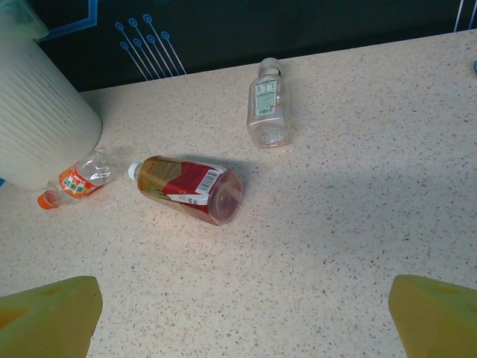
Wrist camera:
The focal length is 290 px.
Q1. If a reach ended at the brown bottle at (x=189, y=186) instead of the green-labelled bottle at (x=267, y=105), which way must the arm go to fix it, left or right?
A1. right

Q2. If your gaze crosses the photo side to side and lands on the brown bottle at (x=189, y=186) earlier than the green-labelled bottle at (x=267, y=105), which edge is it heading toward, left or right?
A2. right

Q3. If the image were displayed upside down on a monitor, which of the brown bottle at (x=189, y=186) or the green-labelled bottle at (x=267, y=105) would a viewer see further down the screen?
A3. the green-labelled bottle

